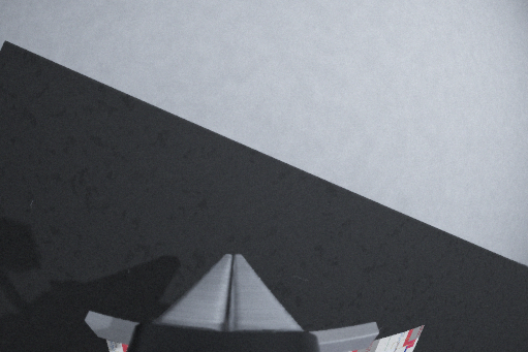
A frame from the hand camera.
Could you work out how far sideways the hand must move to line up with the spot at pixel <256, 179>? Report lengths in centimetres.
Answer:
1.2 centimetres right
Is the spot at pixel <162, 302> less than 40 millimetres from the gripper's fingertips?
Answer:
No
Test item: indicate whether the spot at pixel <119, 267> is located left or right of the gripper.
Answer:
Left
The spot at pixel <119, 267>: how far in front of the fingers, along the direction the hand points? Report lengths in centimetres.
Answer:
~1.5 centimetres
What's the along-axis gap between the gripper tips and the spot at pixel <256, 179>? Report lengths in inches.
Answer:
~1.9 inches
